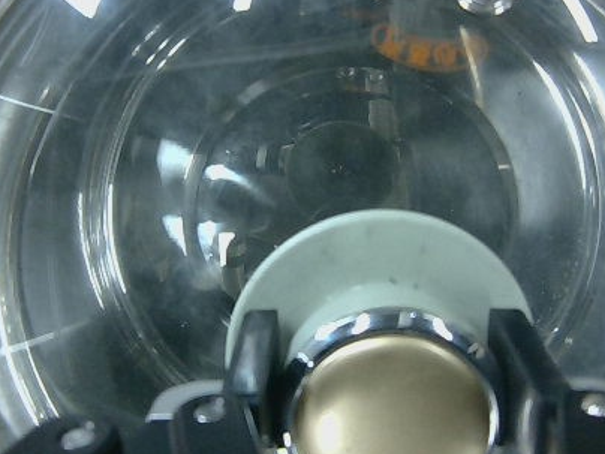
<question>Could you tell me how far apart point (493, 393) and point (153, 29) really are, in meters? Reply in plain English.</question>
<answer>Point (153, 29) lies at a distance from point (493, 393) of about 0.131 m.</answer>
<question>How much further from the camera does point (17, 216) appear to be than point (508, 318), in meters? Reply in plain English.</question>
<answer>The front-to-back separation from point (508, 318) back to point (17, 216) is 0.056 m.</answer>
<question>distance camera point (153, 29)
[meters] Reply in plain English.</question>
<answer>From the viewpoint of this photo, point (153, 29) is 0.193 m away.</answer>
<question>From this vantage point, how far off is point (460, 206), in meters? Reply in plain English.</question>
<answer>The distance between the lens and point (460, 206) is 0.221 m.</answer>
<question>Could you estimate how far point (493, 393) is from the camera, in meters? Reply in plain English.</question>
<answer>The camera sees point (493, 393) at a depth of 0.127 m.</answer>
